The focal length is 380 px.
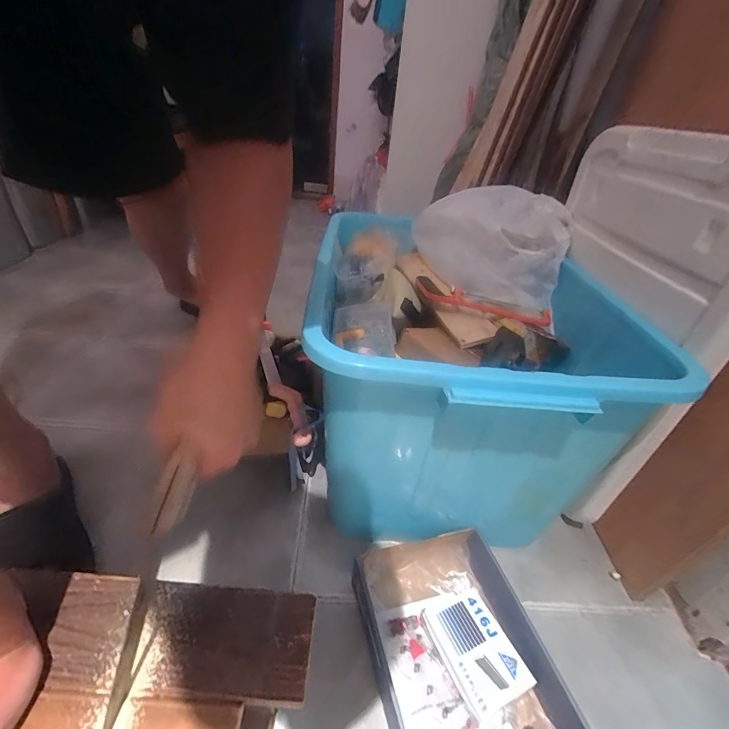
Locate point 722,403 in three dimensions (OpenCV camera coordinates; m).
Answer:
(0.417, 0.045, 0.436)

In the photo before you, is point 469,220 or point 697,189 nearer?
point 697,189

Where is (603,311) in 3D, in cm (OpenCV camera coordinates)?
(35.2, -7.8, 55.2)

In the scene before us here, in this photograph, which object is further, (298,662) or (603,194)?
(603,194)

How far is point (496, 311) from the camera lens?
0.649m

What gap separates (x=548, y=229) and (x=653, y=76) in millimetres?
280

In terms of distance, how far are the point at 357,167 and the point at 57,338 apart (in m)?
1.778

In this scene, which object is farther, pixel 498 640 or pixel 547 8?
pixel 547 8

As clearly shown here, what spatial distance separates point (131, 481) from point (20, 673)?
403 mm

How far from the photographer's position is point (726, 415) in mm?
441

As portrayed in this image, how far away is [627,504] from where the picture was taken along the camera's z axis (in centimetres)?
57.2

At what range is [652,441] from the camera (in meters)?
0.489

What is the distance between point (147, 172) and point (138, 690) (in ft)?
2.509

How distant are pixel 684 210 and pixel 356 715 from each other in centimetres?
68.7

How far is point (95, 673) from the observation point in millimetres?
302

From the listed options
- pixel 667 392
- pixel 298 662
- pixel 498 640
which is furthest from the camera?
pixel 498 640

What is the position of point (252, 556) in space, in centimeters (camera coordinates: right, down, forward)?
(-17.5, 30.0, 58.7)

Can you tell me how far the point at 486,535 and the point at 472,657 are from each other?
158 millimetres

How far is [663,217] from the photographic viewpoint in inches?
18.50

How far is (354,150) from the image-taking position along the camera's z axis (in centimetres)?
218.7

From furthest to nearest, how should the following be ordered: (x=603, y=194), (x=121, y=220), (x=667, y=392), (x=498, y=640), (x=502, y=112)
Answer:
(x=121, y=220), (x=502, y=112), (x=603, y=194), (x=498, y=640), (x=667, y=392)

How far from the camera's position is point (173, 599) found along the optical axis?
0.349 metres

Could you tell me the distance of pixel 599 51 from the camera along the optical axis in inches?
31.18
